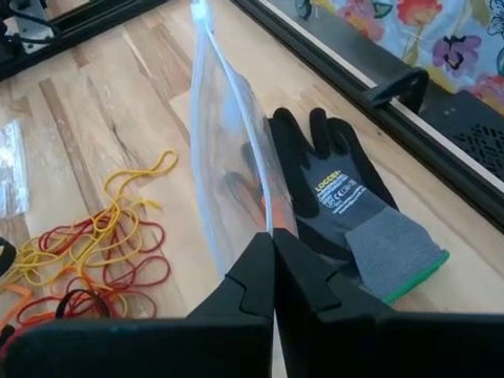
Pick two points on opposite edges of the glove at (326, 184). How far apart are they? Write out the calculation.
Real size ≈ 21.7 cm
Opposite edges: (274, 116), (407, 290)
Size in pixels = √((407 - 274)² + (290 - 116)²) = 219 px
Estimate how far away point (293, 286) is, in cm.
7.5
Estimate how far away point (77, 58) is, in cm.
54.8
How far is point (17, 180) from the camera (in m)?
0.431
